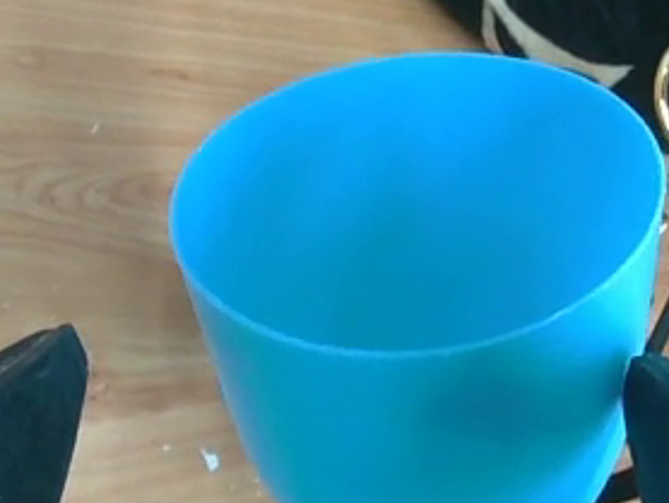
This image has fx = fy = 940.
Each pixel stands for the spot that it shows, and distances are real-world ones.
Q: distance between point x=251, y=210 and point x=323, y=441? -> 2.0 in
How far away from the viewer does point x=569, y=215 sit? -> 6.7 in
Estimate how far from the lens point x=306, y=282 is. -> 7.3 in
